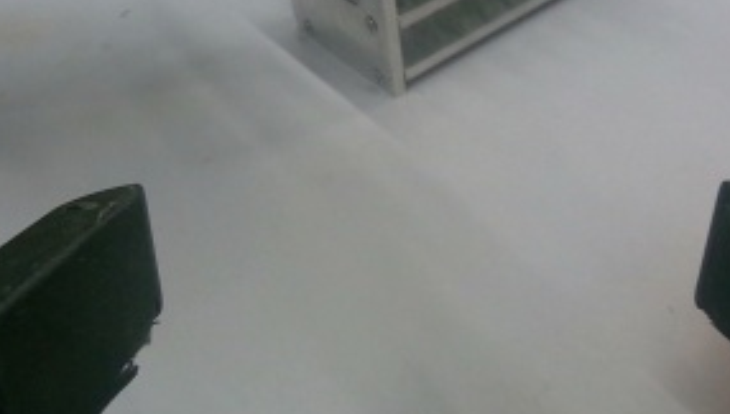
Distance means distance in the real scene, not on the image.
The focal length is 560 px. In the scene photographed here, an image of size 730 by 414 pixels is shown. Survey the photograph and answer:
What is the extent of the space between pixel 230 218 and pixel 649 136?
19.0cm

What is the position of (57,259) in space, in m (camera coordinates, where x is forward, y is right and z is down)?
(0.067, -0.036, 0.006)

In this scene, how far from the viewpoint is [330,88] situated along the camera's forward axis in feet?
0.983

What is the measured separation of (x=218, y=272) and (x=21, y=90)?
0.211 metres

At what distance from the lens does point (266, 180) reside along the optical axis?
260 millimetres

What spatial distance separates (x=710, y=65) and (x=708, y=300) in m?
0.238

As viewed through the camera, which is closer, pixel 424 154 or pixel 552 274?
pixel 552 274

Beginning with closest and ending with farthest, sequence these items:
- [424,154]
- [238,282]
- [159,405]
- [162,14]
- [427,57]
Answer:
[159,405], [238,282], [424,154], [427,57], [162,14]

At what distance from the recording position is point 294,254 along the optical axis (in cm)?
22.9

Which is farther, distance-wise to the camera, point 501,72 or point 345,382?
point 501,72

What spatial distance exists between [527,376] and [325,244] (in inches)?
3.72

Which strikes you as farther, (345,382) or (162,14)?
(162,14)

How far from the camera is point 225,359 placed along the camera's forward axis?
7.93 inches

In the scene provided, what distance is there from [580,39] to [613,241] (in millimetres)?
138

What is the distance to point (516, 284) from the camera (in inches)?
8.03

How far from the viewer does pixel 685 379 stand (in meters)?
0.172

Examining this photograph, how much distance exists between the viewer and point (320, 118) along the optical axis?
284 mm

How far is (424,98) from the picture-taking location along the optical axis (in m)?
0.283

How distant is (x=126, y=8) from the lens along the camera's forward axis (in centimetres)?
39.3

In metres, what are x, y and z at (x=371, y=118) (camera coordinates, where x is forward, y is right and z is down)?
(0.279, 0.003, -0.044)

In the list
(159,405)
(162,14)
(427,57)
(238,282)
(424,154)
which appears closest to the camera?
(159,405)

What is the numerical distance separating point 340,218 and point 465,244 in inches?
2.14

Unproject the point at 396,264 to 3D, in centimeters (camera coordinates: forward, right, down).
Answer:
(21.8, 1.3, 2.3)
